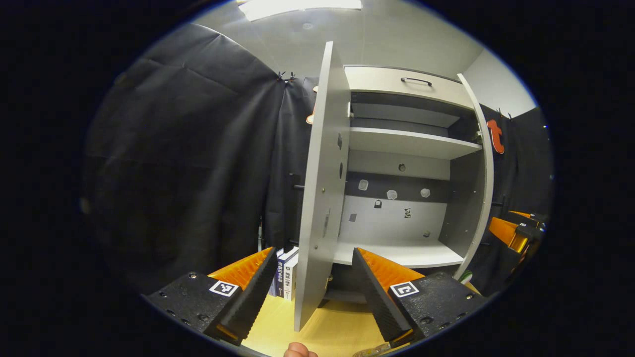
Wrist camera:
Point <277, 92> further away than point <225, 239>? Reply YES or NO.
YES.
How far back from the lens is point <325, 117>? A rough figure will do. Say it as you would aloud.
Eighteen centimetres.
Depth to point <308, 116>, please. A rough figure will do. Say it as you would aloud.
Eighty-one centimetres.
Please tell me whether point <309, 70> or point <422, 186> is farther from the camera.
Point <309, 70>.
Point <435, 121> is how far from the camera? A rough figure will do. Say it as you would aloud.
Fifty centimetres.
If I drew a straight line from point <309, 70> to point <308, 116>, how long would it be? A rough figure will do. Say it as you would aloud.
Forty-nine centimetres.
